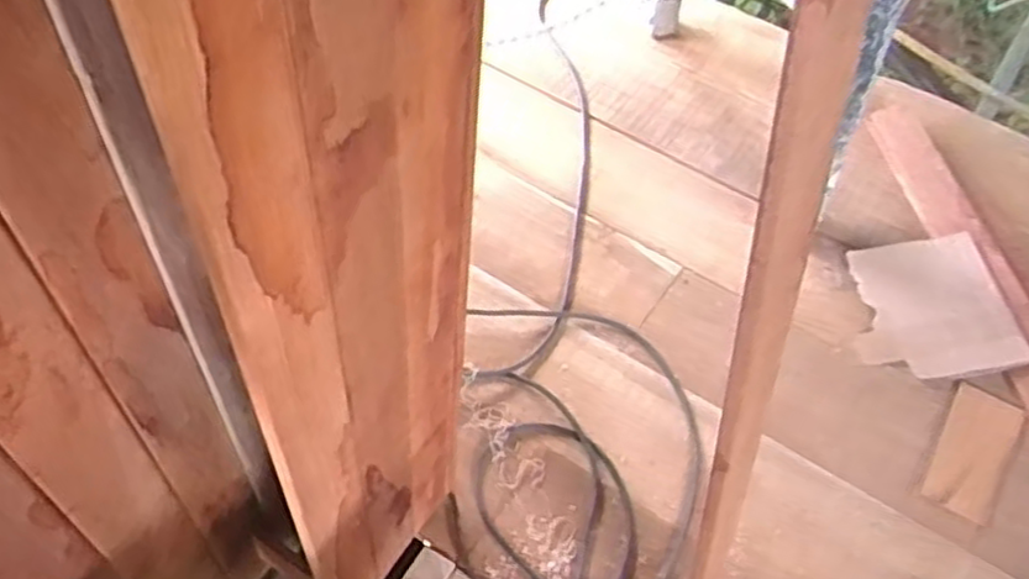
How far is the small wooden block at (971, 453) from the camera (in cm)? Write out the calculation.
Endpoints: (994, 395), (950, 512)
True size ≈ 14.3 cm
Apparent size = sqrt((994 - 950)^2 + (512 - 395)^2) = 125 px
Focal length ≈ 850 px
Distance = focal length * true size / apparent size = 850 * 14.3 / 125 = 97.2 cm
